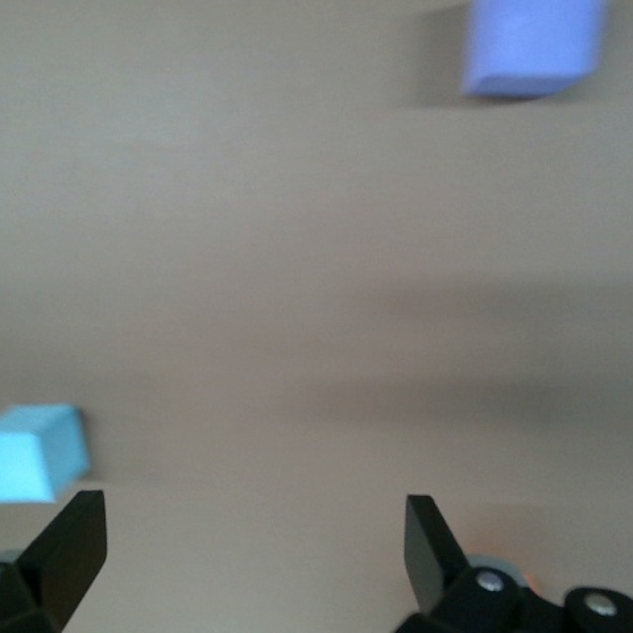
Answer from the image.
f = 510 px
I want to add a text label beside the blue cube located at (28, 452) on its side facing the gripper. Should it go to the right or left of the blue cube located at (28, 452)?
=> Right.
After rotating the picture half a turn, is the blue cube located at (28, 452) on the right or left of the purple cube located at (532, 45)?
=> Right.
